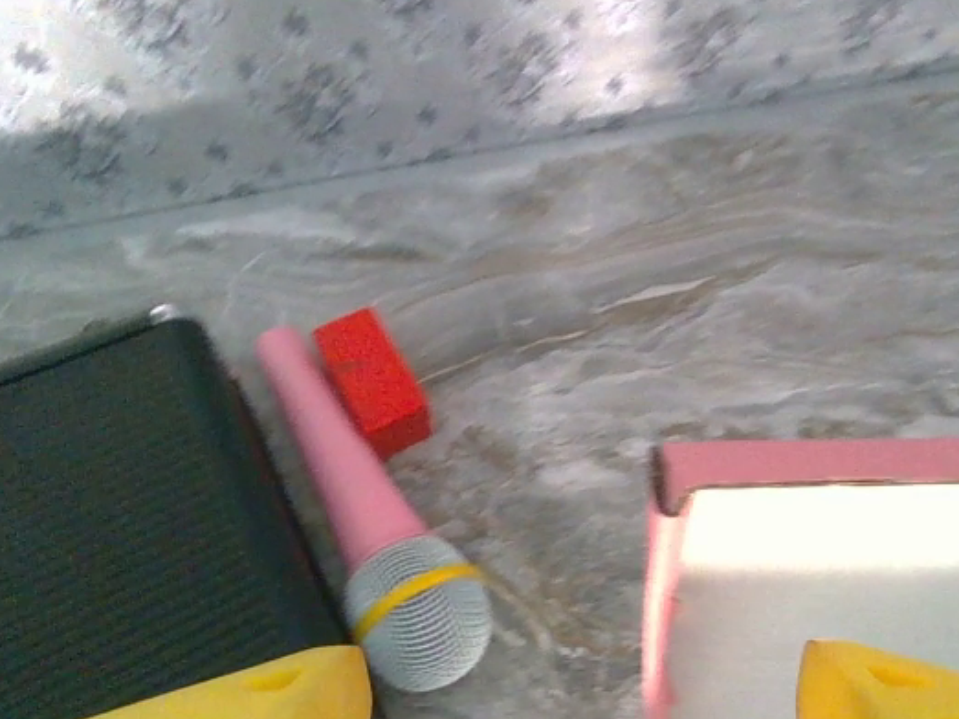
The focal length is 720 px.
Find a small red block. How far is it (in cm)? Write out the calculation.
Location: (373, 378)
Endpoints: (337, 320), (411, 444)
Apparent span = sqrt((411 - 337)^2 + (444 - 320)^2) = 144 px
Actual span ≈ 6.5 cm
Depth = focal length * actual span / apparent span = 720 * 6.5 / 144 = 32.5 cm
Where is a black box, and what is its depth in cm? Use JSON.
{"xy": [121, 523], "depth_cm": 23.7}
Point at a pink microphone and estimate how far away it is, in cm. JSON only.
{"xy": [387, 560], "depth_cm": 25.8}
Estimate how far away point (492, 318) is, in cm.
36.8
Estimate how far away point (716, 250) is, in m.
0.401
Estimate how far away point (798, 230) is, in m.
0.412
